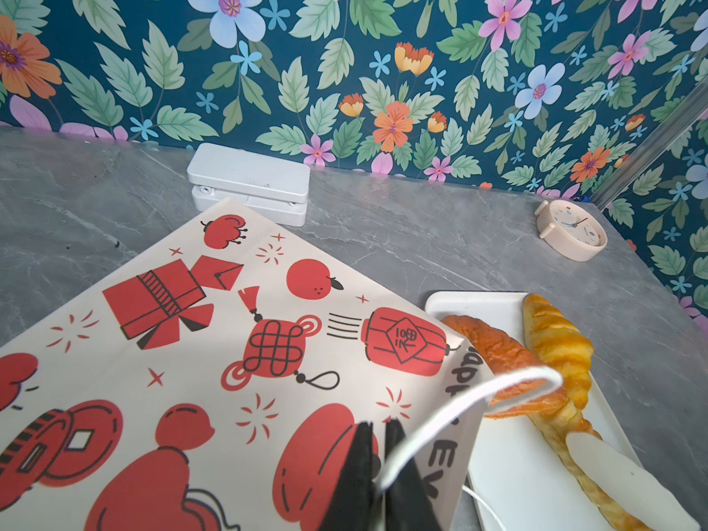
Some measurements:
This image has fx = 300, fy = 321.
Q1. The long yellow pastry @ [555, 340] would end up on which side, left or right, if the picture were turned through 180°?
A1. left

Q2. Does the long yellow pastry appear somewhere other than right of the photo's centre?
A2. no

